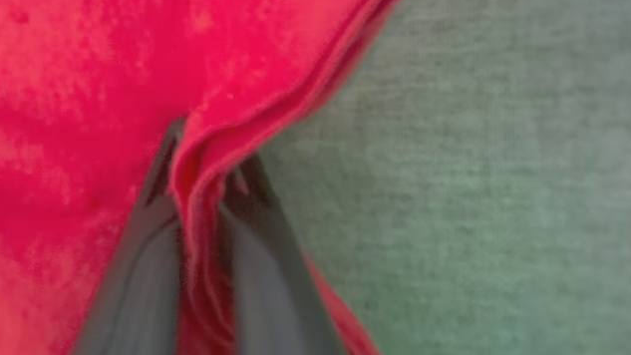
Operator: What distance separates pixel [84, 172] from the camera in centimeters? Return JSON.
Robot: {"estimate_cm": 9.0}
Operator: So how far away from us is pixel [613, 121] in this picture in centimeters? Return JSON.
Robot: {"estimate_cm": 8.9}
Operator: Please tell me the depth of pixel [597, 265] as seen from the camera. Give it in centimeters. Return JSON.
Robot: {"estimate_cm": 9.6}
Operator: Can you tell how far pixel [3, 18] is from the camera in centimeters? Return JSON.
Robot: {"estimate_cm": 8.1}
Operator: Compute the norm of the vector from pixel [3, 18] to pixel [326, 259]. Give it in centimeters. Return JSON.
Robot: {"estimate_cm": 7.8}
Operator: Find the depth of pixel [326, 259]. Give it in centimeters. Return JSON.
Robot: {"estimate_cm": 9.8}
